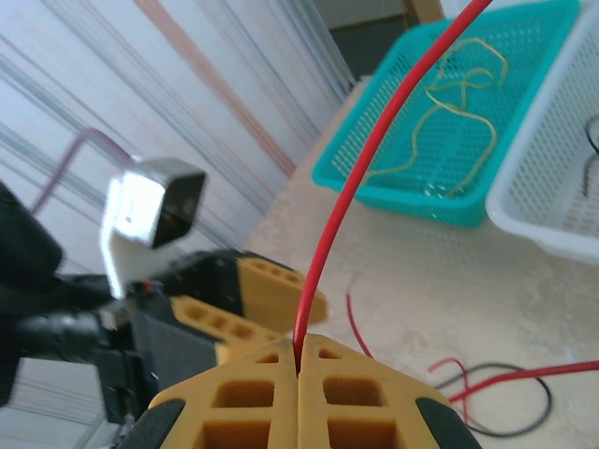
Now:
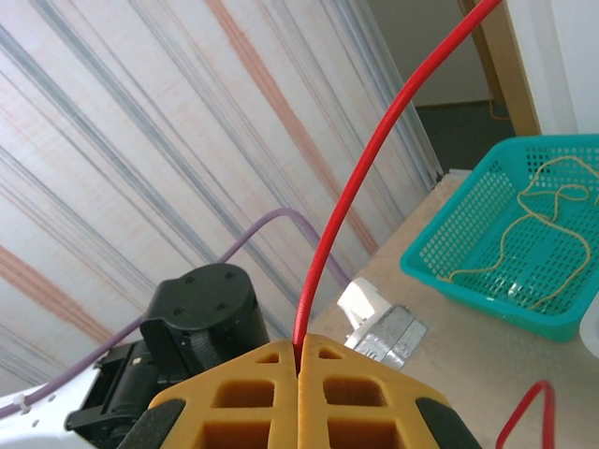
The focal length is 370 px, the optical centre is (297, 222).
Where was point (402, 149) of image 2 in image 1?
[309, 58]
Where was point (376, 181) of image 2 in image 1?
[286, 98]
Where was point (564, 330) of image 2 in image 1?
[474, 211]
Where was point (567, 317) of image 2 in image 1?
[475, 196]
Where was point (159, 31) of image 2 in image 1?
out of view
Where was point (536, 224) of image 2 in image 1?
[446, 117]
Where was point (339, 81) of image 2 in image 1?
out of view
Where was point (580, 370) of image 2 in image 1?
[490, 250]
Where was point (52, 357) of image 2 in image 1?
out of view
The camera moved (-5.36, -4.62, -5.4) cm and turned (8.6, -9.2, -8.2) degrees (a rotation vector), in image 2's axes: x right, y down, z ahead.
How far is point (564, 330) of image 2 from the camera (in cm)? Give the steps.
Same point in image 1: (474, 211)
Lens distortion: small
Without the rotation = (474, 211) rotated by (-8.6, 9.2, 8.2) degrees = (552, 301)
Parallax in y = 301 − 330 = -29 px
Pixels from centre = 301 − 222 = 79 px
Depth = (focal length × move down − pixels from centre × move ahead) / parallax = (370 × (-4.62) − 79 × (-5.4)) / (-29) = (-1709.4 − (-426.6)) / (-29) = -1282.8 / (-29) = 44.2 cm
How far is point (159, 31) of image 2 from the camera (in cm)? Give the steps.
Same point in image 1: out of view, so can't triangulate
Depth by eye ≈ 59.7 cm
